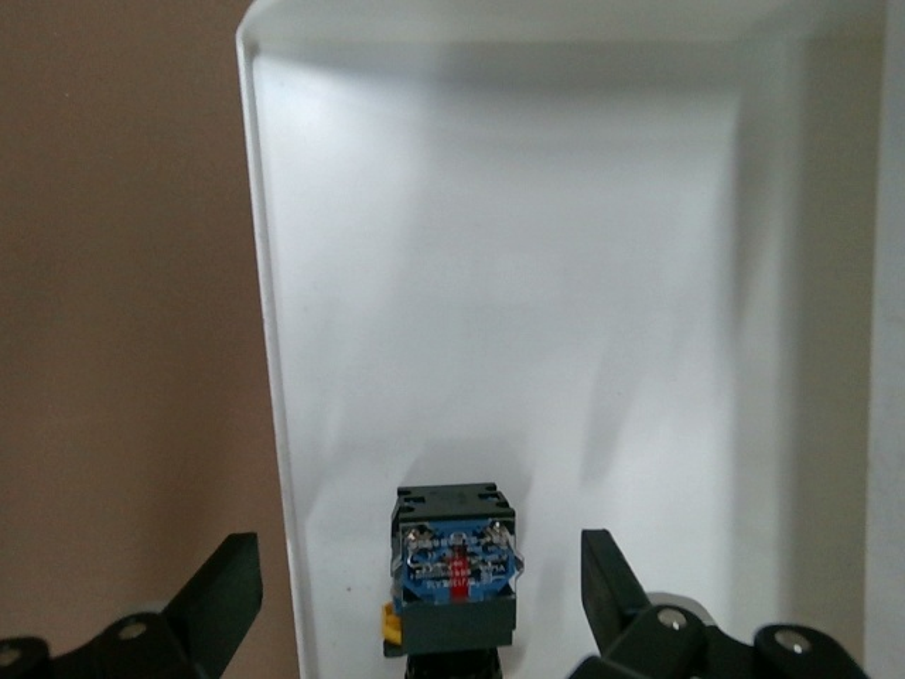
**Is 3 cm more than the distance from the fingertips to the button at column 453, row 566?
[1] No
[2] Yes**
2

